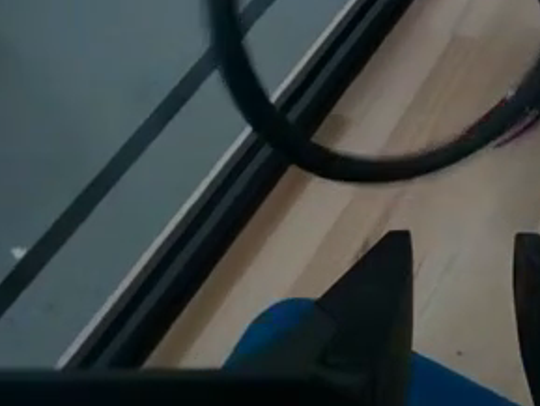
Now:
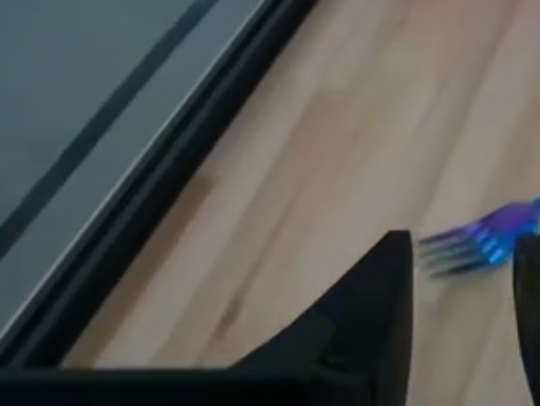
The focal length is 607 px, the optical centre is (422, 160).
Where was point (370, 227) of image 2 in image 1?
[506, 182]
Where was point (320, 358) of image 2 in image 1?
on the gripper
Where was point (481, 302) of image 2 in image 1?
out of view
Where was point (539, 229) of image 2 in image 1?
out of view
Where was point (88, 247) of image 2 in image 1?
[230, 178]
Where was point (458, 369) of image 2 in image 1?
out of view
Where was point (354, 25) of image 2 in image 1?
out of view
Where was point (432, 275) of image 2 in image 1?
out of view
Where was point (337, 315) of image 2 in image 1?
on the gripper
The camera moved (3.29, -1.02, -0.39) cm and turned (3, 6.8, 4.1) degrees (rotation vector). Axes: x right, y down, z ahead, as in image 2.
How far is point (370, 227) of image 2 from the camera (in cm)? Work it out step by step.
In image 1: (506, 182)
Lens distortion: small
Without the rotation = (506, 182) rotated by (-3, -6.8, -4.1) degrees = (436, 210)
Parallax in x = 436 - 370 = 66 px
Pixels from centre = 436 - 422 = 14 px
Depth = (focal length * move right - pixels from centre * move ahead) / parallax = (607 * 3.29 - 14 * (-0.39)) / 66 = (1997.03 - (-5.46)) / 66 = 2002.49 / 66 = 30.3 cm
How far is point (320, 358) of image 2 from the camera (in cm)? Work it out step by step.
In image 1: it moves with the camera, so can't triangulate
Estimated depth ≈ 6.2 cm
